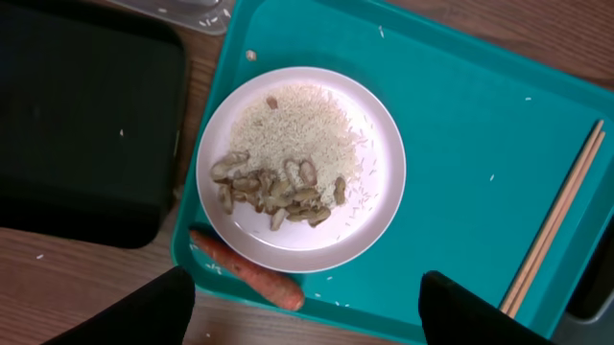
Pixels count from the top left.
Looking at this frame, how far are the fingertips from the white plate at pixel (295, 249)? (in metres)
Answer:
about 0.218 metres
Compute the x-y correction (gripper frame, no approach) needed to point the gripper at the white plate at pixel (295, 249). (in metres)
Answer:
left by 0.012 metres and down by 0.131 metres
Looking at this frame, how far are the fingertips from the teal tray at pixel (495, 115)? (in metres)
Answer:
about 0.291 metres
